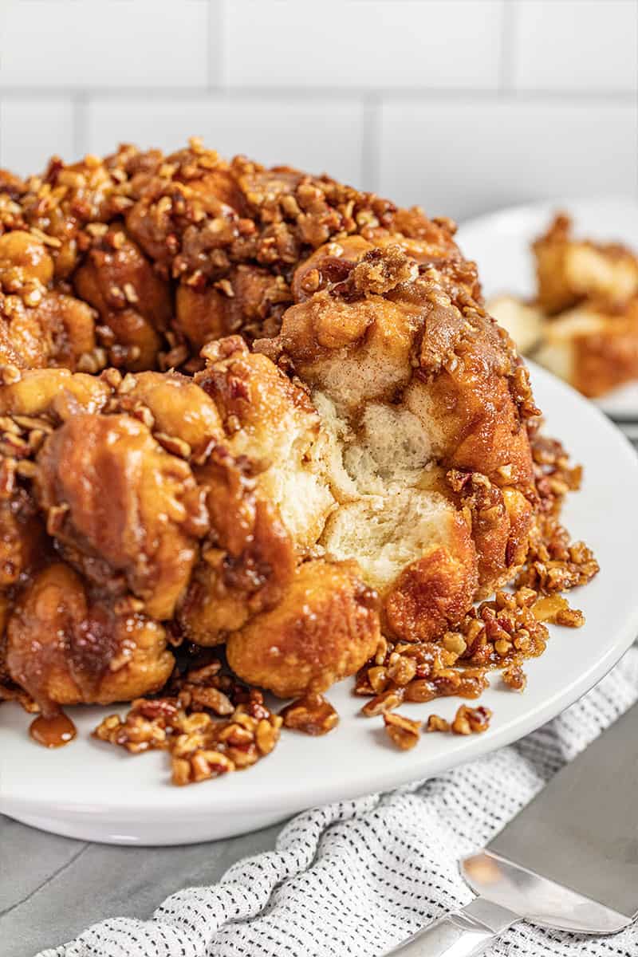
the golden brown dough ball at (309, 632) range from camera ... 62.3 cm.
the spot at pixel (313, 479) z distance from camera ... 66.3 cm.
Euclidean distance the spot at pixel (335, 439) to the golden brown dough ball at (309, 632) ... 9.0 cm.
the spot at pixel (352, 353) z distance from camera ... 67.2 cm.
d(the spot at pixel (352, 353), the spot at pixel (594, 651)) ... 13.9 cm.
